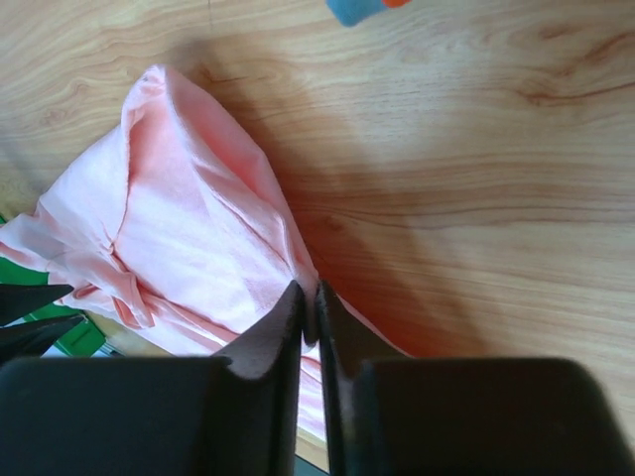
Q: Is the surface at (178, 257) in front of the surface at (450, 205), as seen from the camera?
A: no
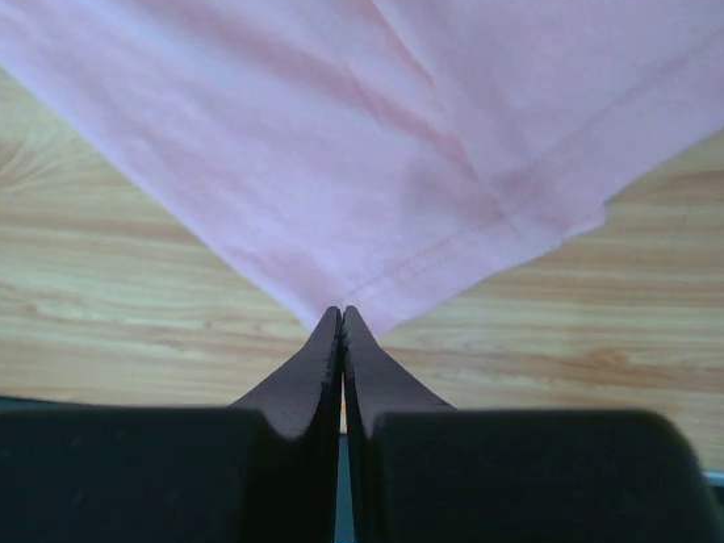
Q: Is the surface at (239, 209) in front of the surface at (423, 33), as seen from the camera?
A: no
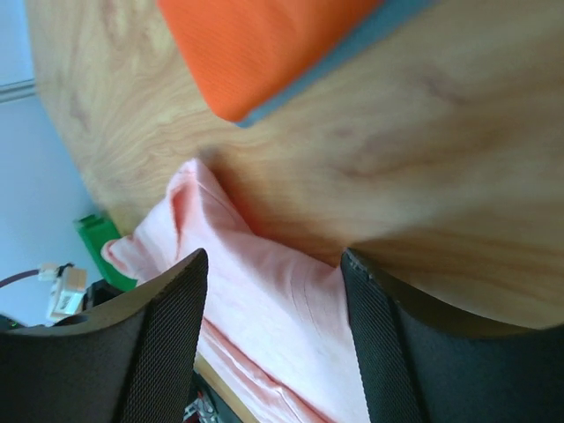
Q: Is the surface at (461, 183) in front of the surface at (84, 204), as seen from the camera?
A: yes
